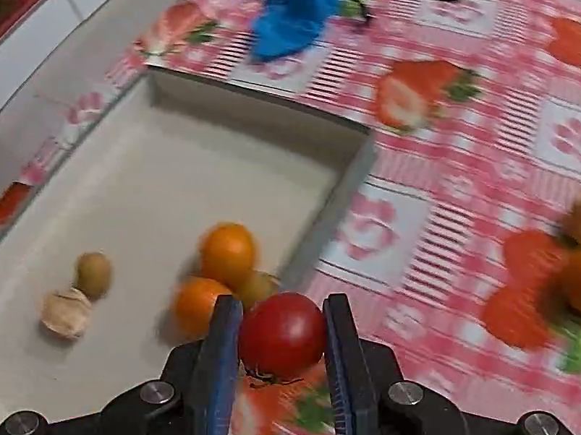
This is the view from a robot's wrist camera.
### If the gripper always grabs whichever remaining object is closest to the camera, would it grab the tomato seen at column 283, row 330 earlier than the orange seen at column 227, row 248?
yes

### Were the orange seen at column 227, row 248 swapped with the brown fruit seen at column 95, row 272, would the orange seen at column 227, row 248 move toward the left side of the frame?
yes

### In the image, which direction should the brown fruit seen at column 95, row 272 be nudged to increase its distance from the orange seen at column 227, row 248, left or right?
left

### If the camera were focused on the brown fruit seen at column 95, row 272, would switching to the tomato seen at column 283, row 330 mean focusing farther away?
no

